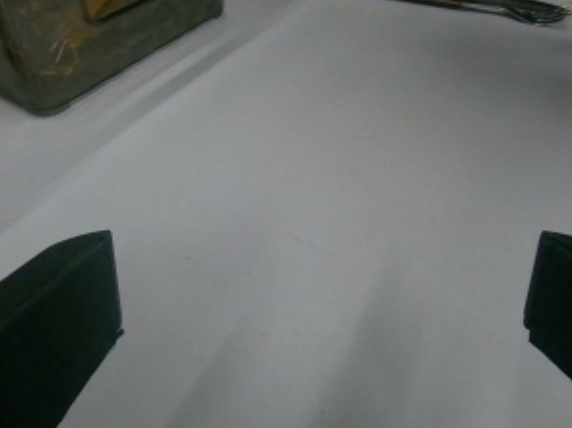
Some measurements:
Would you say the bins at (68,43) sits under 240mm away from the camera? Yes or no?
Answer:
Yes
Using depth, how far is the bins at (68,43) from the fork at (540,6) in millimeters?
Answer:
Around 371mm, point to point.
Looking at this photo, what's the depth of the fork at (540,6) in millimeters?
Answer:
357mm or so.
